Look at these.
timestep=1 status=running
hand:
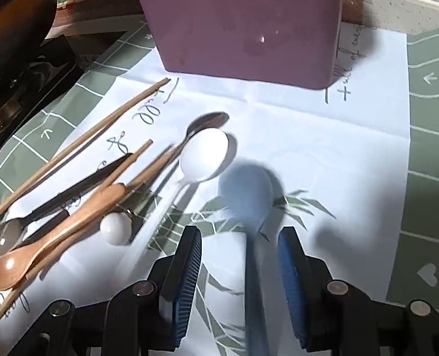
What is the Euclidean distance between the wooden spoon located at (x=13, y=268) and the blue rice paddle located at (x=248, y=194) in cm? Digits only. 19
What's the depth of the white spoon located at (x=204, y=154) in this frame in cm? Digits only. 21
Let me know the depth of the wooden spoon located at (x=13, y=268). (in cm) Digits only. 17
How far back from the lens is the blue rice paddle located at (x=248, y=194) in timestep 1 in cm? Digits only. 18
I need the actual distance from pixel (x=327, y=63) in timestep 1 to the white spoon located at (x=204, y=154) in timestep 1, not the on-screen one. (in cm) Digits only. 13
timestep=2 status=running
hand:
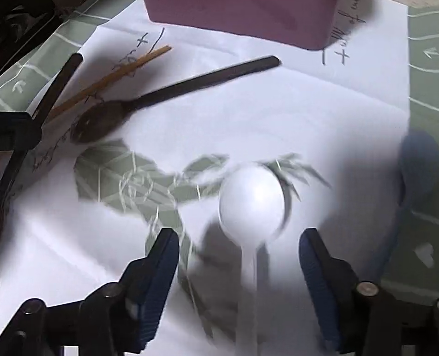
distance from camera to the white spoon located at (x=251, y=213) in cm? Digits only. 15
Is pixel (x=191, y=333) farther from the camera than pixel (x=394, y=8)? no
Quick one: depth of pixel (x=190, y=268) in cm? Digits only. 14
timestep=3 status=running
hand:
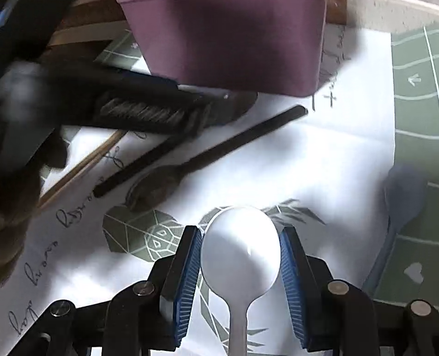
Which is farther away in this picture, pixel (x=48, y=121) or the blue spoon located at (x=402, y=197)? blue spoon located at (x=402, y=197)
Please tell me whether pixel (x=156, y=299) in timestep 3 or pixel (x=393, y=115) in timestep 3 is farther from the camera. pixel (x=393, y=115) in timestep 3
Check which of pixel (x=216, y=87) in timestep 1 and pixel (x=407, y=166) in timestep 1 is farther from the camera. pixel (x=216, y=87) in timestep 1
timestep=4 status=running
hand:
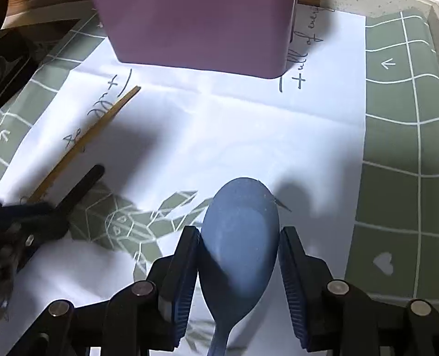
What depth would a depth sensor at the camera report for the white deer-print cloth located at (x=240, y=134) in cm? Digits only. 21
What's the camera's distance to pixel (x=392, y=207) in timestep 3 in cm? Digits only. 17
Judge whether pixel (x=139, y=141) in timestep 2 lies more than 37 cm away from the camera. no
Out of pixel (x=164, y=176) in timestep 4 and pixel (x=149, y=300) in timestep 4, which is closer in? pixel (x=149, y=300) in timestep 4
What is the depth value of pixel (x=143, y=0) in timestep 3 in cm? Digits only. 20
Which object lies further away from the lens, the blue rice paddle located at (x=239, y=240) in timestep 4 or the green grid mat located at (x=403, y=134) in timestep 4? green grid mat
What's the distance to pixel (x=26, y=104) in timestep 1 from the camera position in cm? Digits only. 32
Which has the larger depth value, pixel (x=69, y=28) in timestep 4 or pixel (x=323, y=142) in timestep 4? pixel (x=69, y=28) in timestep 4
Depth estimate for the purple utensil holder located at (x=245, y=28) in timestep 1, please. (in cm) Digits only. 21
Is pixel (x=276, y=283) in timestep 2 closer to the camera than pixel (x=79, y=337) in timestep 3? no
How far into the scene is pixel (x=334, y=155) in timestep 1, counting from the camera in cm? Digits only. 19
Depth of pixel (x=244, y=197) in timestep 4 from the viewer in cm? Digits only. 11
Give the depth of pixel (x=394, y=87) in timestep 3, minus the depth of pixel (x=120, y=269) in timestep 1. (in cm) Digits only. 6
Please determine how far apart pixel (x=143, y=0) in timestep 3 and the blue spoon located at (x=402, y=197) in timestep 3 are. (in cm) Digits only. 26
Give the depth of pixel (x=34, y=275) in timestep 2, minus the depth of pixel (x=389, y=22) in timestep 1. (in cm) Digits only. -11
